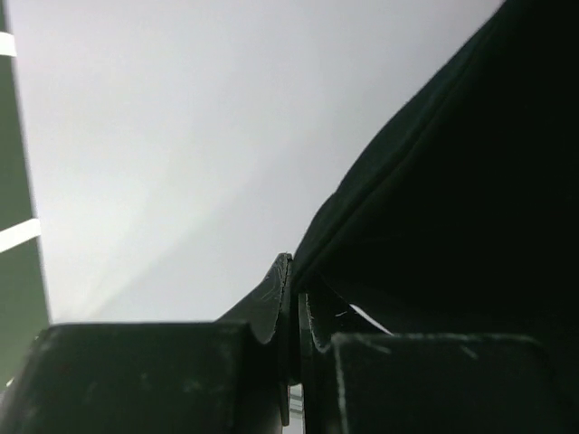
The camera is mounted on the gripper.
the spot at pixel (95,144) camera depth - 49 cm
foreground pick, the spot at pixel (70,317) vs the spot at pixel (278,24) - the spot at pixel (278,24)
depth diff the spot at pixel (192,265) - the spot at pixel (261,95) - 10 cm
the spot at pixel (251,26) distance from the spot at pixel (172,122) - 16 cm
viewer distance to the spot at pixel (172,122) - 46 cm
